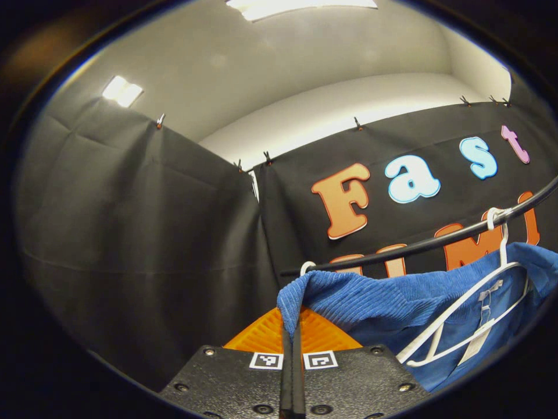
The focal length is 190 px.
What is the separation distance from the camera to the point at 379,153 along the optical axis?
704mm

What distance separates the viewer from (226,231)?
70.3 cm

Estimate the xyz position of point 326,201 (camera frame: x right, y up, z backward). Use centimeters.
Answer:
(20.0, 3.8, -76.7)

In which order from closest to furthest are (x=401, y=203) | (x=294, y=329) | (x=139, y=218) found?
(x=294, y=329)
(x=139, y=218)
(x=401, y=203)

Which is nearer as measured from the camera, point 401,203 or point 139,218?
point 139,218

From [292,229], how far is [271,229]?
0.110m

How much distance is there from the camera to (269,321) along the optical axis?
0.101m

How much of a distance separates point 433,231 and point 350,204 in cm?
36.0

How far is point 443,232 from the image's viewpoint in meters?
0.473

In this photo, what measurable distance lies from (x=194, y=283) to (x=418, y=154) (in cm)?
101.3

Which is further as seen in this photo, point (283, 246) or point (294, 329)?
point (283, 246)

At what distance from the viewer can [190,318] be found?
40.5 centimetres

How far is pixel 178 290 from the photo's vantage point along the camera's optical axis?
42.1 centimetres

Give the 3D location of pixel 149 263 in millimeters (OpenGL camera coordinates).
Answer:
(-343, -157, -380)

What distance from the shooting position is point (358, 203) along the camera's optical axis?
0.691 meters

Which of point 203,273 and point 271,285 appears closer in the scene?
point 203,273

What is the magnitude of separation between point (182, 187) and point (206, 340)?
1.898 ft

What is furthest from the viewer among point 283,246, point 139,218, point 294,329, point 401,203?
point 283,246

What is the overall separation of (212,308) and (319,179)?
28.61 inches

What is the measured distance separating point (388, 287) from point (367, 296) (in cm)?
2.1

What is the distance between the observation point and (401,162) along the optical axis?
2.086ft

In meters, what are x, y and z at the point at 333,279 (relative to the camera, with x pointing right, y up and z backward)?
(0.040, -0.058, -0.123)

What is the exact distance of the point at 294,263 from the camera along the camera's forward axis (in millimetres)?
794
